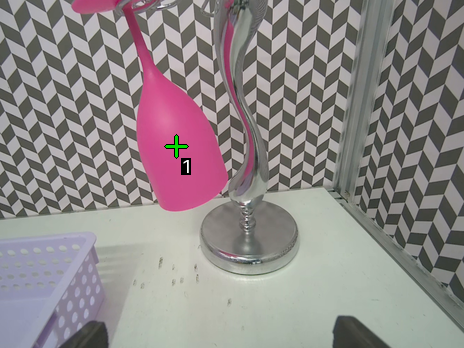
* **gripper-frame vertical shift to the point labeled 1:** Up 28 mm.
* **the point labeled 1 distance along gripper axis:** 144 mm.
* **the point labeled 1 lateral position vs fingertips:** Left 28 mm.
